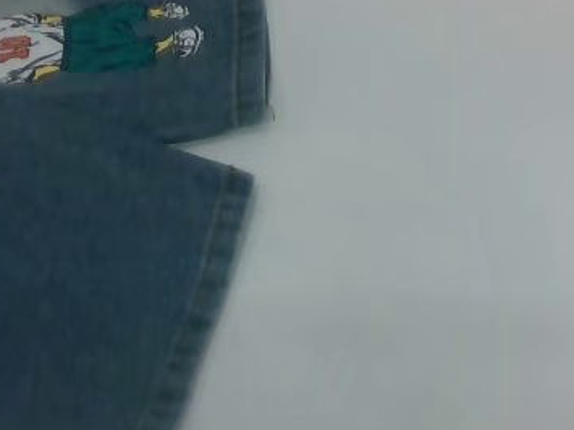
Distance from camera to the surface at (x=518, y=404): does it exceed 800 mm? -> Nope.
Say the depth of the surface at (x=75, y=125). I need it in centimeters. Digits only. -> 56.0
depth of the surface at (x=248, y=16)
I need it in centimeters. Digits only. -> 61.2
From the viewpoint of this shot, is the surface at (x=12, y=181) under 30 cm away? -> Nope.
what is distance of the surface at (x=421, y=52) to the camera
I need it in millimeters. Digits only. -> 582
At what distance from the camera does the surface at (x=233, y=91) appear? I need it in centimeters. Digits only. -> 57.3
